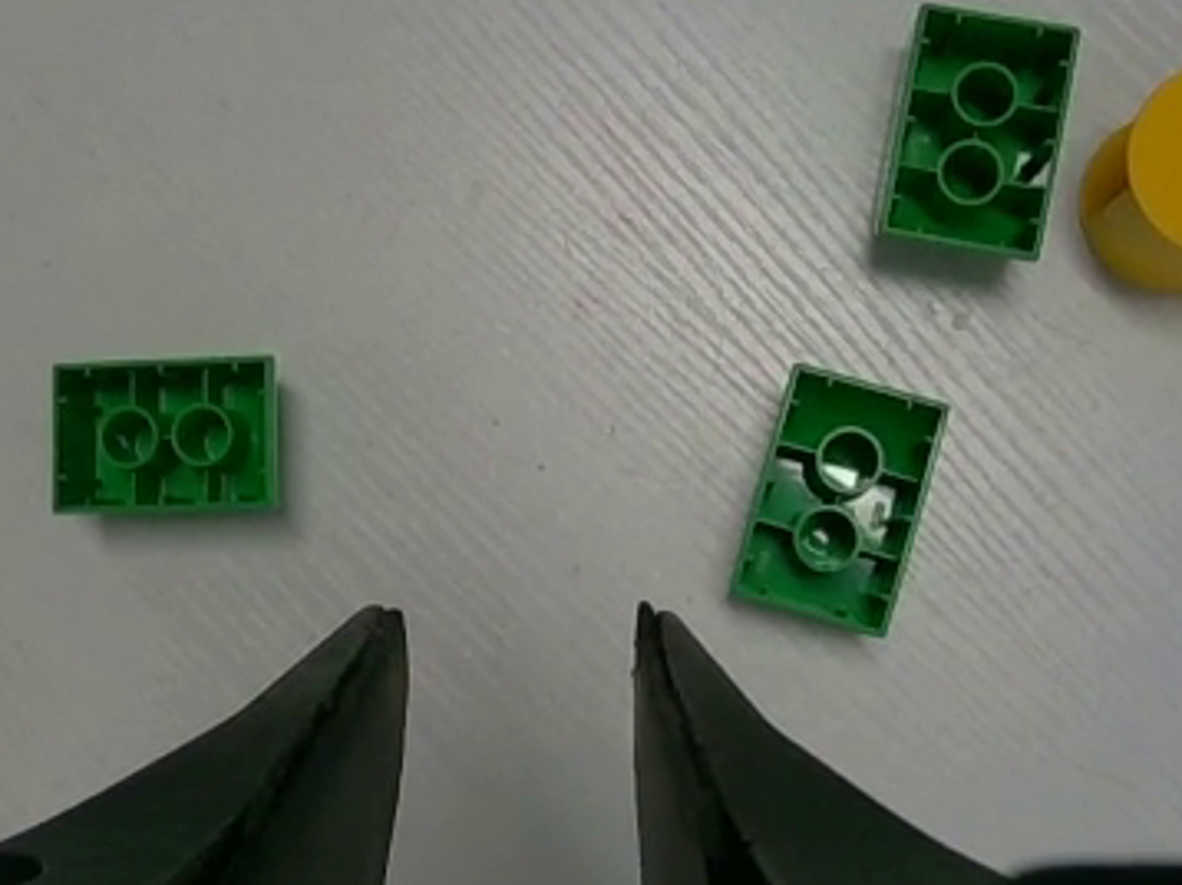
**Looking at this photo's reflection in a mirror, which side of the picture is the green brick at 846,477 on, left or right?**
left

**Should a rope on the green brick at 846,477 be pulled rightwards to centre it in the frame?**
no

